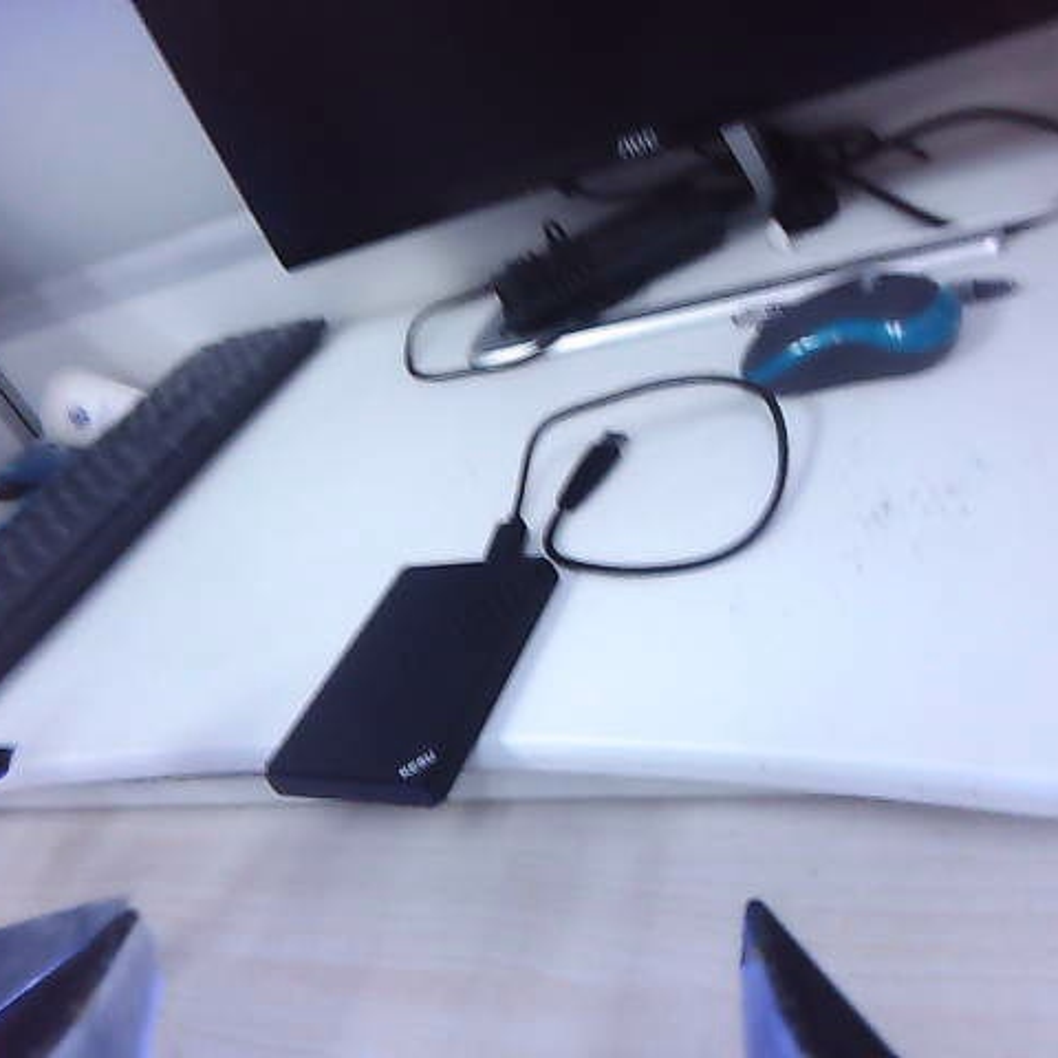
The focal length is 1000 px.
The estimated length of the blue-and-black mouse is 9.2 centimetres.
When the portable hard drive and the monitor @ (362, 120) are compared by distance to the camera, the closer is the portable hard drive.
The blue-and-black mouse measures 4.4 centimetres across.
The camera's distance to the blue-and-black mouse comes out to 42.4 centimetres.
